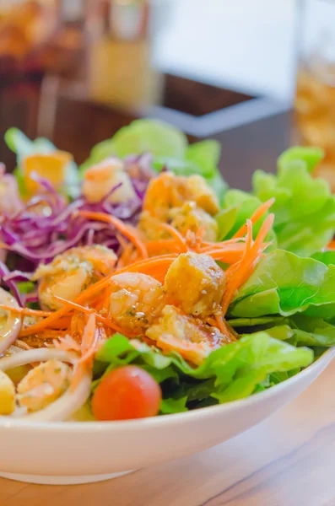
Operator: Let me know the depth of the shredded carrot located at 245,262. (Unit: meters) Just the number.
Robot: 0.408
Operator: distance from the cherry tomato located at 126,395 to the curly lettuce located at 209,375? (Unit: meters) Just the number.
Robot: 0.040
Operator: Is the cherry tomato more in the foreground than the spot at 47,254? (yes/no)
Robot: Yes
Operator: Give me the range from the camera to the curly lettuce located at 209,375. (Unit: meters) Just the number.
Robot: 0.367
Operator: i need the depth for the spot at 87,345
(Unit: meters) Just the number.
Robot: 0.370
Operator: Which one is closer to the lens, the sliced white onion located at 64,404 or the spot at 236,248, in this image?
Robot: sliced white onion located at 64,404
